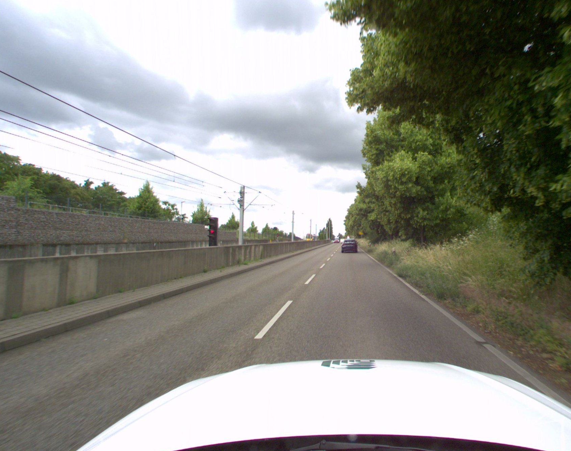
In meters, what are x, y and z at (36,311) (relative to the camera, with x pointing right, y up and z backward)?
(-4.53, -1.61, -7.07)

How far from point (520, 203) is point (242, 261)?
584 inches

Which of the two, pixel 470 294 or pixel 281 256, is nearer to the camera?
pixel 470 294

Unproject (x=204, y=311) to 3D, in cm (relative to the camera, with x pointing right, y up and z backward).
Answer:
(-166, -184, -749)

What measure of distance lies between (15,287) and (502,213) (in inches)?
363

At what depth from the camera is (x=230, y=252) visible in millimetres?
17240

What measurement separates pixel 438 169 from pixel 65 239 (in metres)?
20.3

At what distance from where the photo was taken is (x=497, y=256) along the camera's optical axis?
8910mm

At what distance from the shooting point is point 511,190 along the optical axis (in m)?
4.34

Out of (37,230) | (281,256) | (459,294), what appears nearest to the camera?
(459,294)

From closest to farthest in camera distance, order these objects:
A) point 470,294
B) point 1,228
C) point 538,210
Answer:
point 538,210 → point 470,294 → point 1,228

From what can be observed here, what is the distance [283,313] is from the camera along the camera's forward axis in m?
6.72

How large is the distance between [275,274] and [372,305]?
26.0 ft

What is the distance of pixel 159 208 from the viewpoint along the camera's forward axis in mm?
42352

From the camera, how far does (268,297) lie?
348 inches

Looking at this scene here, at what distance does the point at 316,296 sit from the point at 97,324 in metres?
4.64

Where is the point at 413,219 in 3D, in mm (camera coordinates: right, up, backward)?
(6668, 296, -16006)

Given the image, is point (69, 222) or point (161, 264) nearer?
point (161, 264)

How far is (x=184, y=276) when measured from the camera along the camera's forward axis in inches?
492

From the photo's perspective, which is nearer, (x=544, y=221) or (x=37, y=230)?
(x=544, y=221)

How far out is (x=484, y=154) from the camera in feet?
17.1

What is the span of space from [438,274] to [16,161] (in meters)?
57.3

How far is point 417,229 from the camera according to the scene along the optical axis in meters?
19.1
